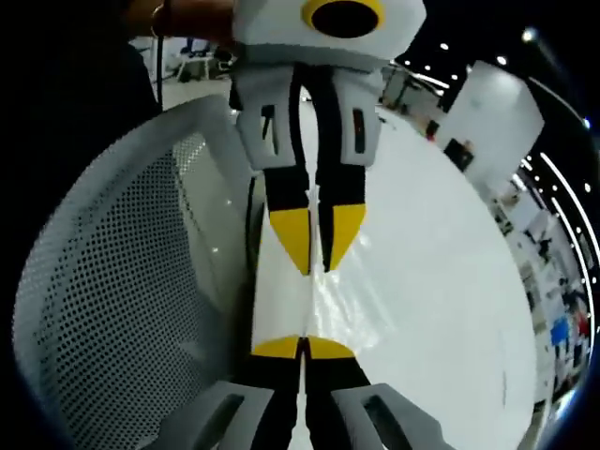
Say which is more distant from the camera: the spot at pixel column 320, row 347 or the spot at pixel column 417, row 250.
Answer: spot at pixel column 417, row 250
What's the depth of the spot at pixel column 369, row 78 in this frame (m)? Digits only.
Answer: 0.081
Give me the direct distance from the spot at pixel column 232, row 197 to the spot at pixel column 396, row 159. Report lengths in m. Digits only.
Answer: 0.559
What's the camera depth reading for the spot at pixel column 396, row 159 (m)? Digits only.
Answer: 0.562
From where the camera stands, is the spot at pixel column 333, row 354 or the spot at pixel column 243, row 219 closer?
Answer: spot at pixel column 333, row 354
